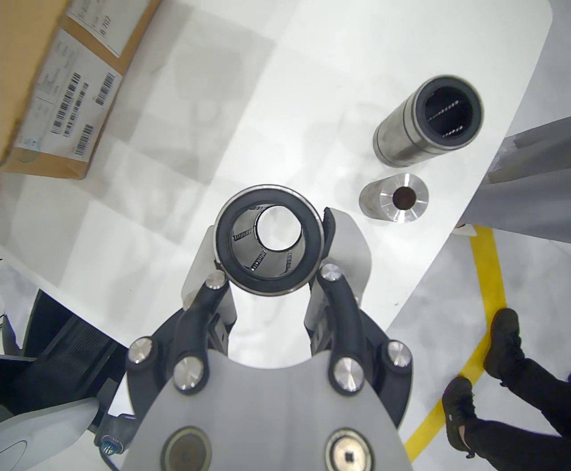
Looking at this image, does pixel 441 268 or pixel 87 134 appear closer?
pixel 87 134

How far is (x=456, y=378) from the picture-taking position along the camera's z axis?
0.803m

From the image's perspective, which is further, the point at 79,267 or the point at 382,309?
the point at 79,267

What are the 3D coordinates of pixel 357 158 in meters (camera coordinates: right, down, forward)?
(0.081, -0.067, 0.207)

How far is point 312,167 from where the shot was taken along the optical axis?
0.212 meters

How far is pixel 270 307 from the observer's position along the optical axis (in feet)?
0.752

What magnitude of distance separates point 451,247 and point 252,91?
0.940 meters

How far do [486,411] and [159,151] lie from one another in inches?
59.69

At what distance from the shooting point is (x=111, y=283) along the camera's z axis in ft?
0.801

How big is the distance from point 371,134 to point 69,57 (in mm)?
274

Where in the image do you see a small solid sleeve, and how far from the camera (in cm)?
[392, 203], 16.0 cm

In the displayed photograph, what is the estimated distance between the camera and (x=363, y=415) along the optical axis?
0.049m

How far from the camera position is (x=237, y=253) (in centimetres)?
10.4

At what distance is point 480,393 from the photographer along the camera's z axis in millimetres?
803

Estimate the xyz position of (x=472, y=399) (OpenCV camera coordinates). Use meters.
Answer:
(0.781, 0.688, 0.732)

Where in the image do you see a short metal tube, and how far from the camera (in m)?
(268,192), 0.097 m

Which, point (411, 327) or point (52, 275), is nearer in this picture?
point (52, 275)

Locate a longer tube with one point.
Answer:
(426, 122)

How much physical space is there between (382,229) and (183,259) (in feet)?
0.701

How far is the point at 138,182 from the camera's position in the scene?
230 millimetres
